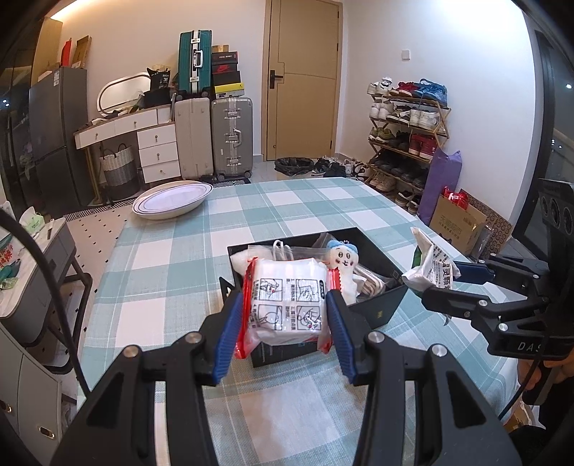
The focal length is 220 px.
Estimate depth: the open black rectangular box at x=380, y=305. Use cm. Digits only.
20.7
Looking at this photo, what's the depth of the counter at x=172, y=258? Use cm. Digits only.
33.6
Estimate the distance between the camera and the plush toy at x=343, y=258. Use cm. Digits only.
23.1
Which is closer: pixel x=356, y=288, pixel x=402, y=135?
pixel x=356, y=288
Answer this for the image: pixel x=258, y=60 closer to the camera than pixel x=167, y=324? Write 1 for yes and 0 for no.
0
Is pixel x=417, y=203 at less than 70 centimetres from the camera? Write 1 for yes and 0 for no.
0
